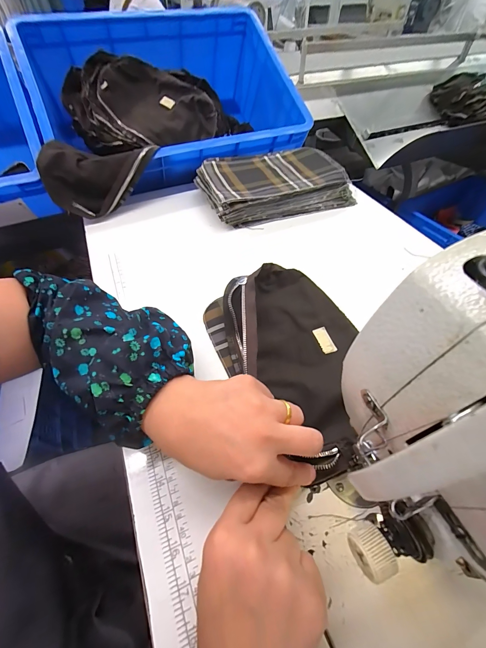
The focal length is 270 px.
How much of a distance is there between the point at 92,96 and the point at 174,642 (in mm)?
802

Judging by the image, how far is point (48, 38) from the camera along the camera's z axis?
20.96 inches

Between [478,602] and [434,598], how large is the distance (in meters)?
0.031

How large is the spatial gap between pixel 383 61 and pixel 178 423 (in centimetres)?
139.5

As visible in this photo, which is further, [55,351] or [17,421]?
[17,421]

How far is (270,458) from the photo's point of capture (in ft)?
0.625

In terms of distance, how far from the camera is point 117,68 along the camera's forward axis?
0.559 meters

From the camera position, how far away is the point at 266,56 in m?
0.645

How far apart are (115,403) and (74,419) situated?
2.502ft

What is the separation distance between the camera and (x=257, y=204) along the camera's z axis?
18.70 inches

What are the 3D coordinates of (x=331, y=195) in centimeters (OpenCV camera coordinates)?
(16.8, -24.2, 51.1)

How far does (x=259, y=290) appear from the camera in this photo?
15.01 inches

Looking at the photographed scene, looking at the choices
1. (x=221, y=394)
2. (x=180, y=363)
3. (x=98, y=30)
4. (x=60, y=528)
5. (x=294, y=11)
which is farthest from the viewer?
(x=294, y=11)

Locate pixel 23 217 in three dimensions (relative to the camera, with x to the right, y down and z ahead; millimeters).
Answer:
(-396, -192, 489)

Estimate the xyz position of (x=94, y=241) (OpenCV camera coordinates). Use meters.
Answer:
(-0.273, -0.152, 0.498)

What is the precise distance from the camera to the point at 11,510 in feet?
0.815

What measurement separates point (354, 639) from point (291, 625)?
0.090m

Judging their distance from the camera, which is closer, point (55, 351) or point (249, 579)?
point (249, 579)

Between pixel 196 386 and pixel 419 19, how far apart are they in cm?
255.4

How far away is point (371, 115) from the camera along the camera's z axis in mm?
980

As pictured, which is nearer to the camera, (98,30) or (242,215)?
(242,215)

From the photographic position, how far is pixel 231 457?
0.623ft

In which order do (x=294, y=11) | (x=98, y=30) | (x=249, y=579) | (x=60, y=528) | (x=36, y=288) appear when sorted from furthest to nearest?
(x=294, y=11) → (x=98, y=30) → (x=60, y=528) → (x=36, y=288) → (x=249, y=579)
